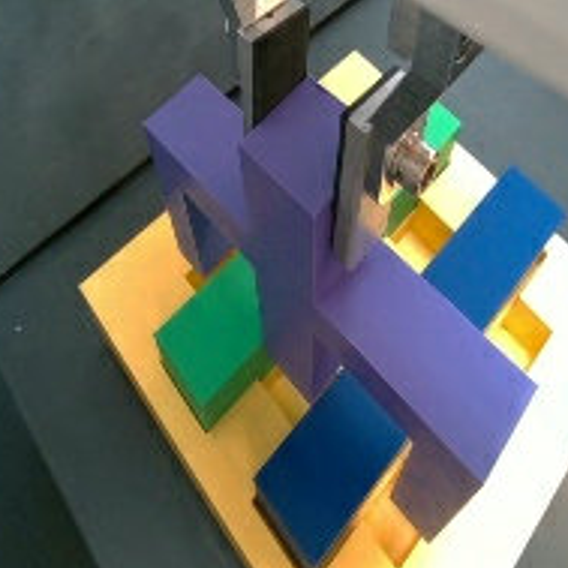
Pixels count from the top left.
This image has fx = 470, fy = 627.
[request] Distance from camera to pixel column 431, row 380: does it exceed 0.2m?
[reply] No.
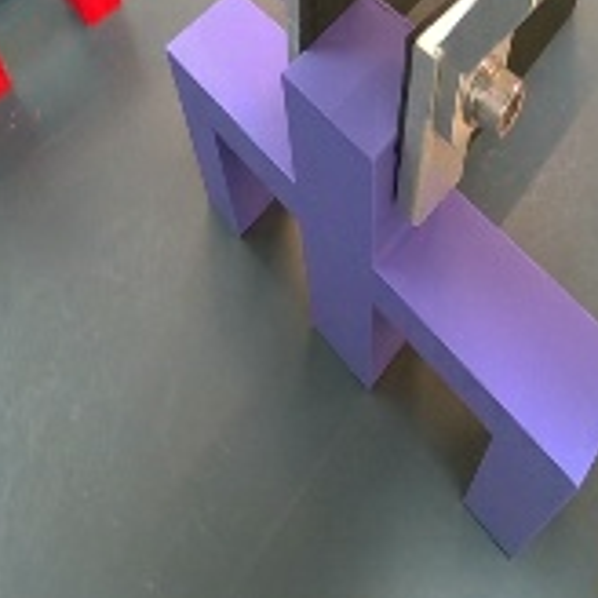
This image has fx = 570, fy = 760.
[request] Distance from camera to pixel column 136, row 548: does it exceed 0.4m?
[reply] No.
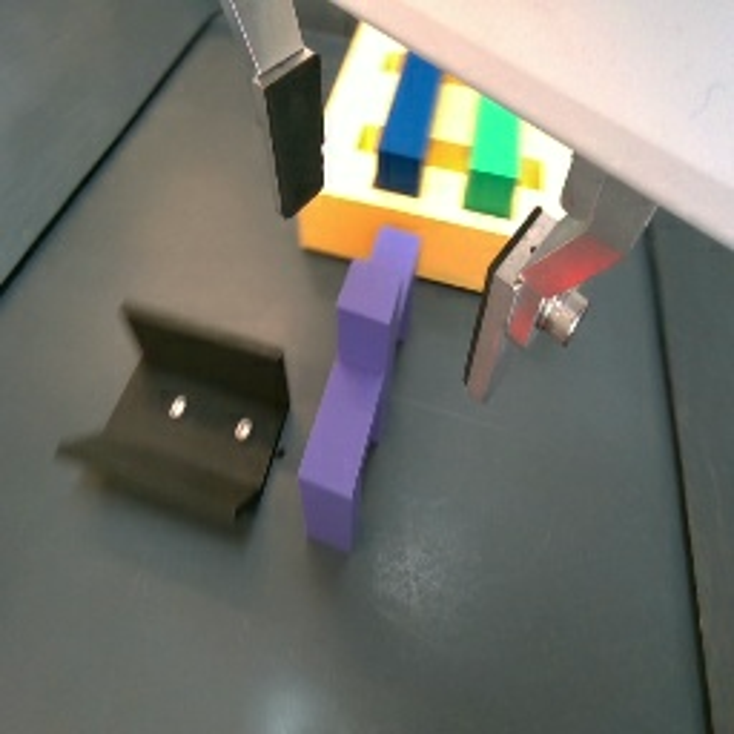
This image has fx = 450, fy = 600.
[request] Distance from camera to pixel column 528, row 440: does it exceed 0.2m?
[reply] Yes.
